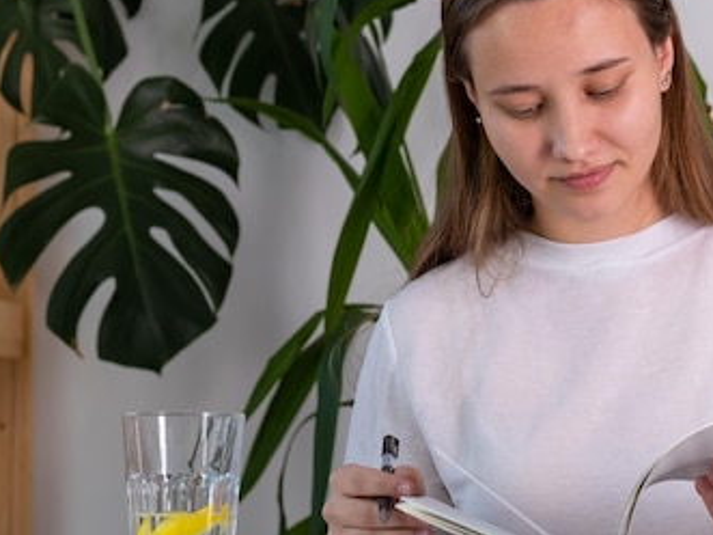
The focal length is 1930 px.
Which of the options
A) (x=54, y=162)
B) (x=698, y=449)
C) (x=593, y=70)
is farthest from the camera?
(x=54, y=162)

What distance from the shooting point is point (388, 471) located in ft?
4.82

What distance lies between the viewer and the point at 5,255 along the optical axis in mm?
2690

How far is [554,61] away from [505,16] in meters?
0.06

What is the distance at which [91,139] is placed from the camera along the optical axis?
270cm

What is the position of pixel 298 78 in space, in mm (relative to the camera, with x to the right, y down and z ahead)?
(-85, -277, 2834)

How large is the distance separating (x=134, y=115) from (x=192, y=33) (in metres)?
0.27

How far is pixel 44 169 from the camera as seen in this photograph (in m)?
2.66

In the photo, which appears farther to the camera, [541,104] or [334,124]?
[334,124]

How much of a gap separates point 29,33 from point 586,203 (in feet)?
4.45

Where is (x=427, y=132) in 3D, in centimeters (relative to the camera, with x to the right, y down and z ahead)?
(11, -20, 286)

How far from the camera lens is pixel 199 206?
8.92 feet

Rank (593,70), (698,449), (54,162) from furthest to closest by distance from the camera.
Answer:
1. (54,162)
2. (593,70)
3. (698,449)

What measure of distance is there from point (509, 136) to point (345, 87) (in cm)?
78

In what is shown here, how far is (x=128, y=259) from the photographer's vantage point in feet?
8.86

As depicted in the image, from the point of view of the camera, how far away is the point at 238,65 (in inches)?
112

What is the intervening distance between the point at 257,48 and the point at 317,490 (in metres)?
0.75

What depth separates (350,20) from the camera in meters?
2.57

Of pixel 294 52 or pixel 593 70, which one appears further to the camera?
pixel 294 52

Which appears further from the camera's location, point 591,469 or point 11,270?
point 11,270

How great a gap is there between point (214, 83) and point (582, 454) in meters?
1.34

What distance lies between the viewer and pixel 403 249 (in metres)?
2.46

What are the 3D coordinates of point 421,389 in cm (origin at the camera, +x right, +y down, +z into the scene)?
(6, 11, 176)
